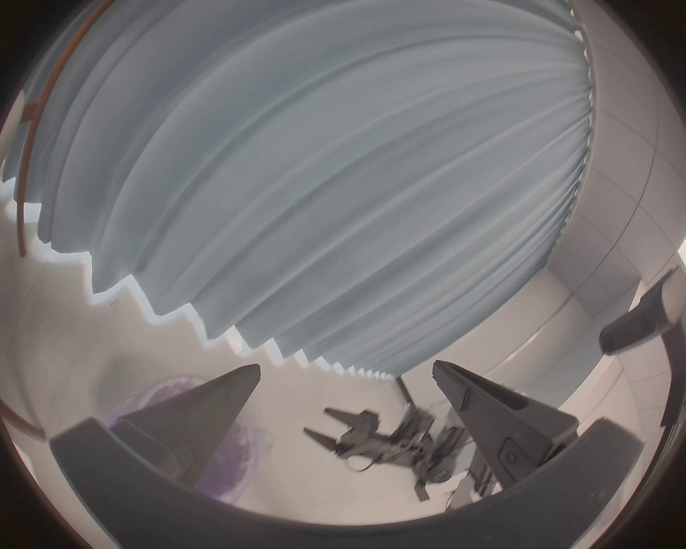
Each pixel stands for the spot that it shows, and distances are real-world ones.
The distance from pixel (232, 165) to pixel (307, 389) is 98.1cm.
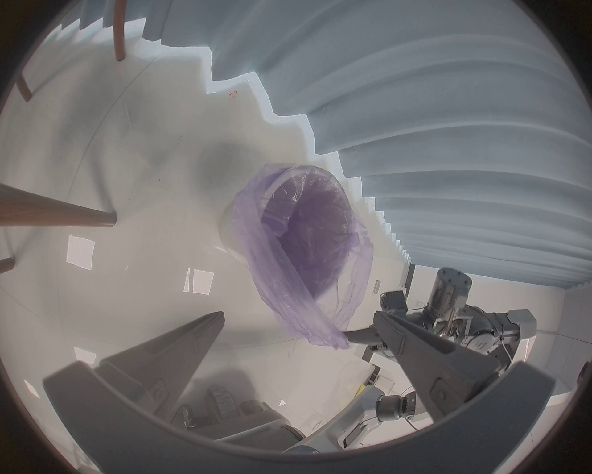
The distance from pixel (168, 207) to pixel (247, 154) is 24.4cm.
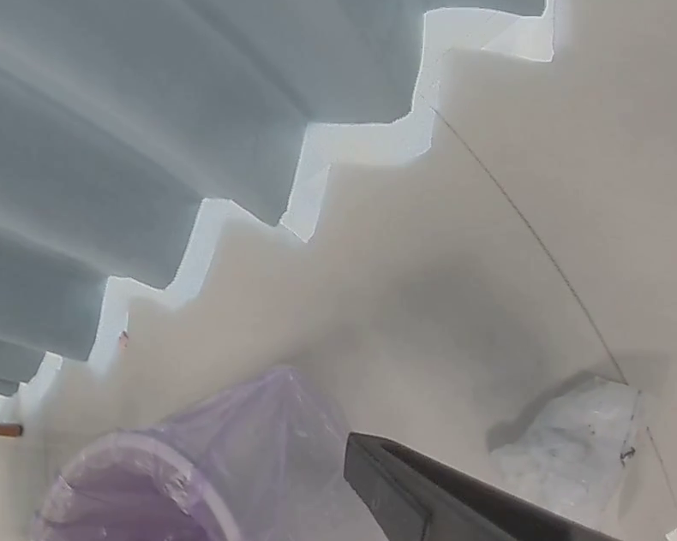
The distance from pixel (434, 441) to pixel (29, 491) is 70.2cm.
